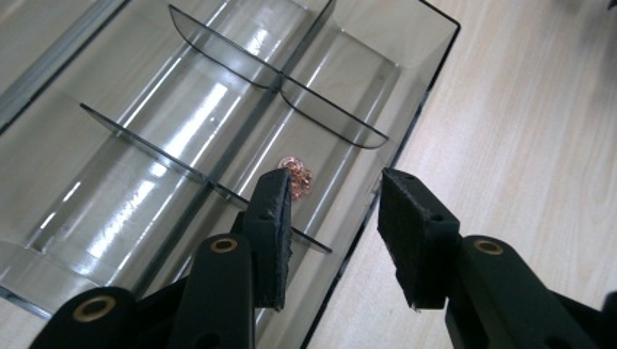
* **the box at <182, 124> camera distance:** 159 mm
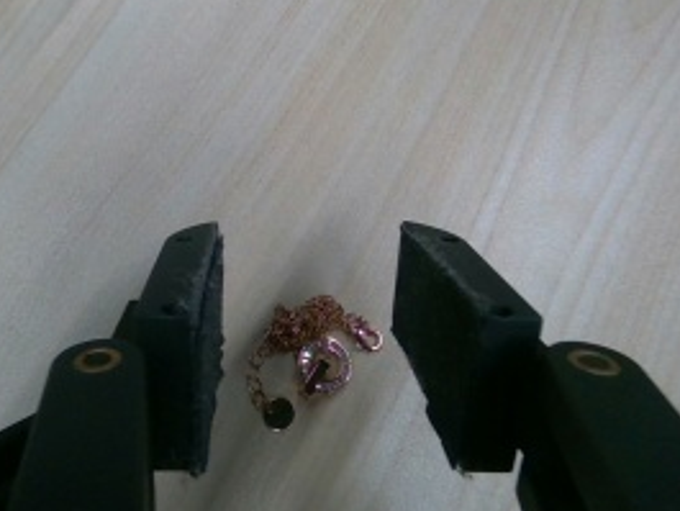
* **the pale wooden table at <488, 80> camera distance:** 147 mm
